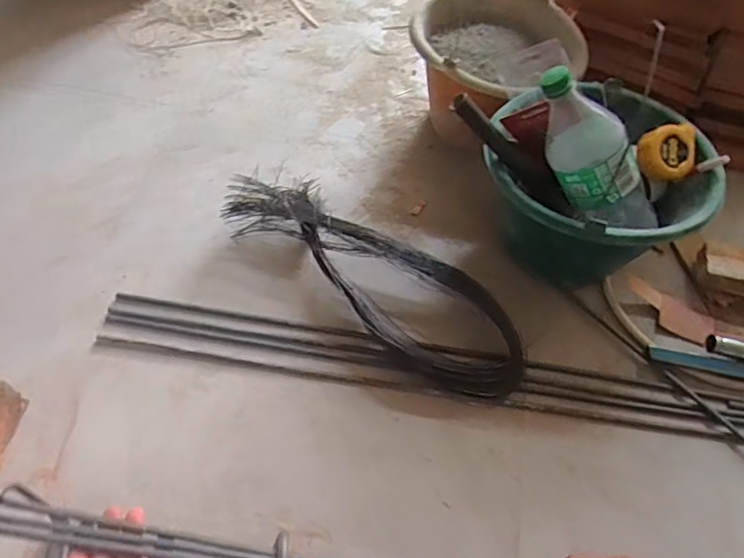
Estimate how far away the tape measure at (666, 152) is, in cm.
65.7
